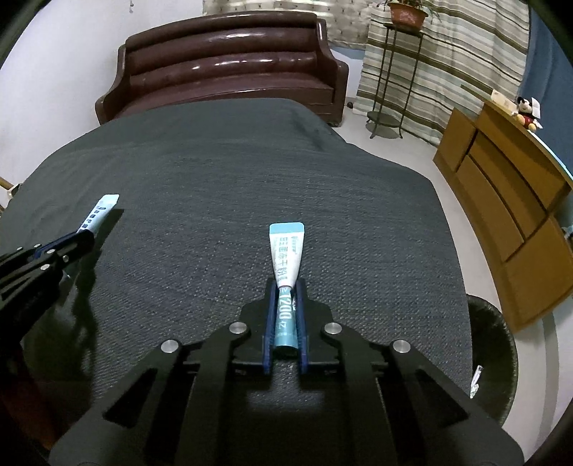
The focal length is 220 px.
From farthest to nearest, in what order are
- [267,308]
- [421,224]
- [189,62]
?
[189,62] → [421,224] → [267,308]

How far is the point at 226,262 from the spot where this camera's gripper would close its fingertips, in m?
0.043

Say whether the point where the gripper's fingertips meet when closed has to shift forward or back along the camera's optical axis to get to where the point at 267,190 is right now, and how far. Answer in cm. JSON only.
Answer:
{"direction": "forward", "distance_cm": 4.8}

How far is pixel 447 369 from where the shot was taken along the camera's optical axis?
0.086 metres

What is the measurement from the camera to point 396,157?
1.295 metres

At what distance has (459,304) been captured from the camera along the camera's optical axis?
0.113 meters

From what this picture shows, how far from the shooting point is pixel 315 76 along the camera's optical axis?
143.3cm

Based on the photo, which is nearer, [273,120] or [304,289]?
[304,289]

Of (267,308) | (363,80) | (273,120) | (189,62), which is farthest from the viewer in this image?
(363,80)

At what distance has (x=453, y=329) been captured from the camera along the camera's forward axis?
102 millimetres

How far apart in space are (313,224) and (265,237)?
0.035m

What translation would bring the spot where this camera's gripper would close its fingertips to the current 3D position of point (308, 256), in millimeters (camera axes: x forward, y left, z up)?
(8, -11, 21)

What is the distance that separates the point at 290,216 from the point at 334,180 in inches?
2.40

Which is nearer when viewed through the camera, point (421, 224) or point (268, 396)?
point (268, 396)

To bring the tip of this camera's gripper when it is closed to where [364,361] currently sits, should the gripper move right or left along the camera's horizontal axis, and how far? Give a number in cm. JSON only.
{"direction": "right", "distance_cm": 2.4}

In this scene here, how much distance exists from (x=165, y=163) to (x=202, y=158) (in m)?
0.044

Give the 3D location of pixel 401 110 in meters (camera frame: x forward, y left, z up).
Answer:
(1.412, -0.918, 0.983)

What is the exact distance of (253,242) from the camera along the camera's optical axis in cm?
14.4

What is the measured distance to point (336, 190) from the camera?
180 mm

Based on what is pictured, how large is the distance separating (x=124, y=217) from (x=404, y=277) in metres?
0.222

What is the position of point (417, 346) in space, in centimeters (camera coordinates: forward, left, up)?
(9.9, -7.4, -6.6)

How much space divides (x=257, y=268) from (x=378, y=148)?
4.904ft

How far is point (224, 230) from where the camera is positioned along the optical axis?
0.149 metres

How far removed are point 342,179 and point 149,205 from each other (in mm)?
171

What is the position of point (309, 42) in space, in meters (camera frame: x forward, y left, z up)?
(1.338, -0.177, 1.583)

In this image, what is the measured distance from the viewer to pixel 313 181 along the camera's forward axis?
0.186 meters

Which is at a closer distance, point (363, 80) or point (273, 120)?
point (273, 120)
